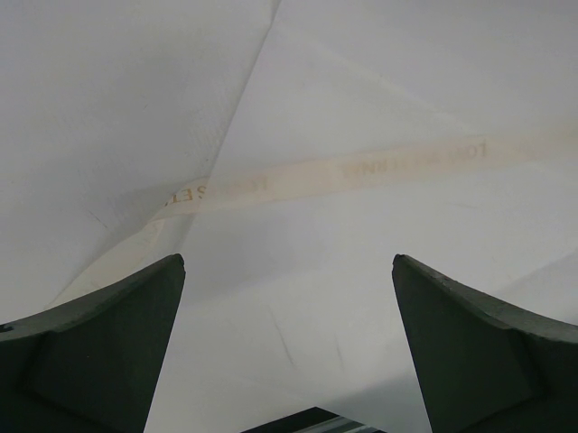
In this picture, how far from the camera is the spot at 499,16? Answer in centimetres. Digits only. 23.6
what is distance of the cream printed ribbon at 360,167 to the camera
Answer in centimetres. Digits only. 25.3
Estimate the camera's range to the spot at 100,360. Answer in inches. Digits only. 3.4
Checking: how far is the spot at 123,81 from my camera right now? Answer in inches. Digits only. 8.9
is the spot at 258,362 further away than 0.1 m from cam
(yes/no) yes
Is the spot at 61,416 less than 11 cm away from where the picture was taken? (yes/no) yes
